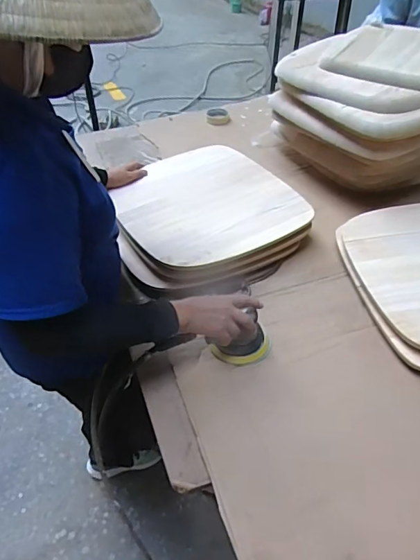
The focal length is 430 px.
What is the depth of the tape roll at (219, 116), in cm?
154.8
